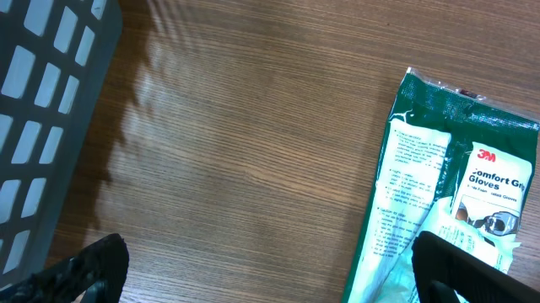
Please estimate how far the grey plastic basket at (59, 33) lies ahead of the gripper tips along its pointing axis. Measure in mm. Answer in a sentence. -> Along where the gripper points, the separation between its tips and the grey plastic basket at (59, 33) is 109 millimetres.
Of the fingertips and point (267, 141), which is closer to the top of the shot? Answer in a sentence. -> Point (267, 141) is closer to the top edge than the fingertips.
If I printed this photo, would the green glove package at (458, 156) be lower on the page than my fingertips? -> No.
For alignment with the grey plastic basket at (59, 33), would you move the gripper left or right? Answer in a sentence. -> The grey plastic basket at (59, 33) lies to the gripper's left.
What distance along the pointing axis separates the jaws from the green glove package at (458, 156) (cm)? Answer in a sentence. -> The approach-axis offset between the TCP and the green glove package at (458, 156) is 13.6 centimetres.
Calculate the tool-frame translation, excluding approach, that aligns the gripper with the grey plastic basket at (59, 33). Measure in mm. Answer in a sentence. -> The alignment correction needed for the grey plastic basket at (59, 33) in the gripper's own frame is 128 millimetres to the left and 65 millimetres up.
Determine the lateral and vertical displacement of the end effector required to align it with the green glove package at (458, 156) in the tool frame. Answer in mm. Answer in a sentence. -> To line the gripper up with the green glove package at (458, 156) in its own frame, it should move 160 millimetres to the right and 33 millimetres down.
